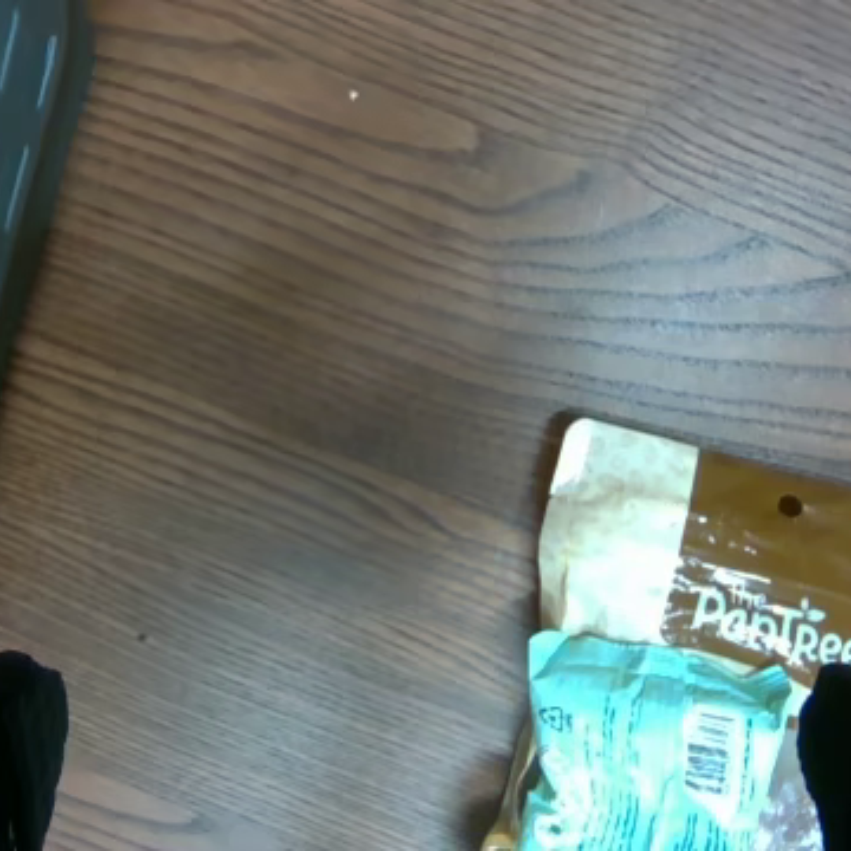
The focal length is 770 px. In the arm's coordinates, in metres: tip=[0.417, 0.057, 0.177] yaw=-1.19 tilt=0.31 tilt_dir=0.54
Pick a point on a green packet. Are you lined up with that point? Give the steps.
Green packet: pixel (658, 724)
Where the gripper would land: (446, 445)
Gap right in the image ≈ 0.067 m
Gap up in the image ≈ -0.077 m
Image right, in the arm's axes = (cos(yaw), sin(yaw)) = (cos(-1.19), sin(-1.19)) = (0.372, -0.928)
Image up, in the arm's axes = (-sin(yaw), cos(yaw)) = (0.928, 0.372)
Move = gap right * image right + gap up * image up = 0.067 * (0.372, -0.928) + (-0.077) * (0.928, 0.372) = (-0.047, -0.091) m
Goal = tip + move = (0.417, 0.057) + (-0.047, -0.091) = (0.370, -0.034) m
Length of the move = sqrt((-0.047)^2 + (-0.091)^2) = 0.102 m
Lined up (within 0.02 m)? 0.102 >= 0.02, so no
